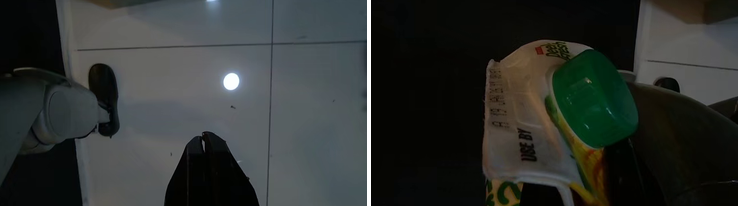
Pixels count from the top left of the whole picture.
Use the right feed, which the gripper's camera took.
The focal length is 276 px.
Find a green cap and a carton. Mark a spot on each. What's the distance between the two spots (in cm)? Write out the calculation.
Green cap: at (592, 99), depth ≈ 6.7 cm
Carton: at (529, 141), depth ≈ 6.5 cm
Offset across the image ≈ 1.8 cm
Depth offset = 6.7 - 6.5 = 0.2 cm
Total distance = √(offset across the image² + depth offset²) = √(1.8² + 0.2²) = 1.8 cm
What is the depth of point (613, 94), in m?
0.070
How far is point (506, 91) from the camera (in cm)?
7.8
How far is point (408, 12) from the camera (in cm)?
43.4
